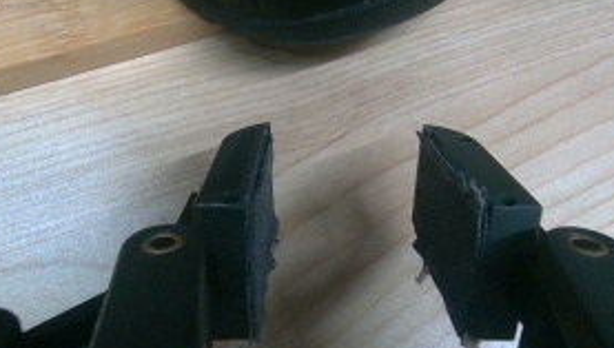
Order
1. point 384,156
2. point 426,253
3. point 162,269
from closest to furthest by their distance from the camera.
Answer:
point 162,269
point 426,253
point 384,156

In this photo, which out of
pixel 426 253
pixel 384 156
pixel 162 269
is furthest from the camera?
pixel 384 156

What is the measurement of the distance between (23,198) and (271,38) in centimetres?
6.9

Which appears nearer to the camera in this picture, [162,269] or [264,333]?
[162,269]

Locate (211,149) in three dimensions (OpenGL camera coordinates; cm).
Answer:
(-2.4, 0.6, -12.2)

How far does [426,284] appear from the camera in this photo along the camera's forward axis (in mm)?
115

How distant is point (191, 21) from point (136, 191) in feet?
0.156

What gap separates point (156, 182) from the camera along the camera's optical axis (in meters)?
0.117

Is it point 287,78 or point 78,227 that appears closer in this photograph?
point 78,227

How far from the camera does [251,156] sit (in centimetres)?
8.2

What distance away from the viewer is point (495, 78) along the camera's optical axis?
0.140m

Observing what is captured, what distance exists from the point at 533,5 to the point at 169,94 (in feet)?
0.386

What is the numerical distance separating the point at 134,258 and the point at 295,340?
0.053 m

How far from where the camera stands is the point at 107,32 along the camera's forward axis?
0.393ft

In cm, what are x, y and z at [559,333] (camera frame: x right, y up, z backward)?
(3.2, -2.0, -6.2)

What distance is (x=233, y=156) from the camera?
0.082 m

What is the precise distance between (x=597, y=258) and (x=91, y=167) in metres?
0.105

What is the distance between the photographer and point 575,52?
148 mm

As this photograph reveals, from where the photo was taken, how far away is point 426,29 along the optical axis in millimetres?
144

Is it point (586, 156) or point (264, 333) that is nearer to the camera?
point (264, 333)

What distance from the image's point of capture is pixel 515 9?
0.152m

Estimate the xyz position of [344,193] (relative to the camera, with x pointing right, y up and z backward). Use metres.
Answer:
(0.009, -0.005, -0.121)
